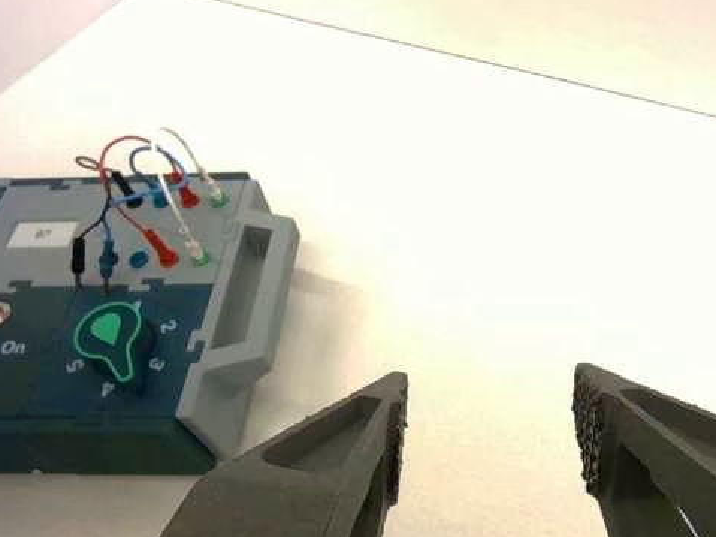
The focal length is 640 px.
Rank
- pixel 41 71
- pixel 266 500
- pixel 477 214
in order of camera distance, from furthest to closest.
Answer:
pixel 41 71, pixel 477 214, pixel 266 500

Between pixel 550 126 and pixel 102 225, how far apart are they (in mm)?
415

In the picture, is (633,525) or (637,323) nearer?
(633,525)

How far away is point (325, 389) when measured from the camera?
49.0 cm

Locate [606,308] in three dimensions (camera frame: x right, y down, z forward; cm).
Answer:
(19.8, 3.2, 48.4)

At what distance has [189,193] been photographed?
50.6 centimetres

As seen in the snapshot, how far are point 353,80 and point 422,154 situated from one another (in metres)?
0.149

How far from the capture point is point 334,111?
0.689m

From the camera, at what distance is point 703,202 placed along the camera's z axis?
530 mm

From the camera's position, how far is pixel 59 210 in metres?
0.534

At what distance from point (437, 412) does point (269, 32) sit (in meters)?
0.544

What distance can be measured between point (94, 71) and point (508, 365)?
2.031 ft

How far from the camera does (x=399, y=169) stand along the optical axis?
620 millimetres

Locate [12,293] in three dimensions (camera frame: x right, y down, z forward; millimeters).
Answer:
(-241, 19, 487)

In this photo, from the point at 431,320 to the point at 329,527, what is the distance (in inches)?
17.31

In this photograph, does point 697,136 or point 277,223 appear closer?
point 277,223

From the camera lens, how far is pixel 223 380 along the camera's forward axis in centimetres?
43.2

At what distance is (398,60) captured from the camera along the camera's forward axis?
2.379 ft

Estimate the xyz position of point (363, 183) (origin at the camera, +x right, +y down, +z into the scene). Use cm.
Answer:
(0.8, -8.1, 61.7)

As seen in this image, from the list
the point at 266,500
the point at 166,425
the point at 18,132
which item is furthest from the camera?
the point at 18,132

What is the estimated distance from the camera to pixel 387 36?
0.757 m

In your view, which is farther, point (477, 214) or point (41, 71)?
point (41, 71)

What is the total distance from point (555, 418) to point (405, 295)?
15.9cm
